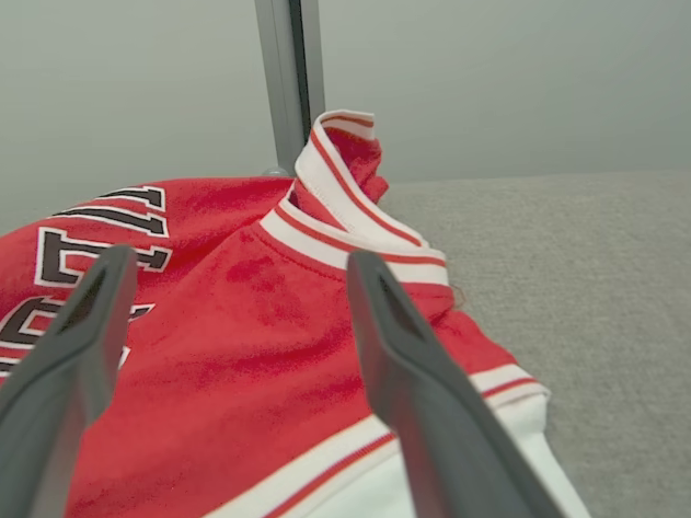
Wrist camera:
- Give the depth of the spot at <664, 124> relative to the camera. I need it in m.
= 0.613
- i need the depth for the spot at <332, 103>
I need it in m.
= 0.607
- Check: the spot at <514, 151> nearer than 0.3 meters to camera? Answer yes or no.
= no
- Please compare the spot at <571, 376> and the spot at <434, 62> and say which is nearer to the camera.
= spot at <571, 376>
- Estimate depth: the spot at <103, 320>. I need it in m.
= 0.081
- Is the gap between the camera and the spot at <239, 76> smaller than 1 meter? Answer yes or no.
= yes
- Judging from the image, how far is the spot at <514, 151> from the spot at <239, 76>? I need it in m.
= 0.320
- Roughly how far is the spot at <434, 62> from the spot at <571, 376> in the actual scene? I need it in m.
= 0.443
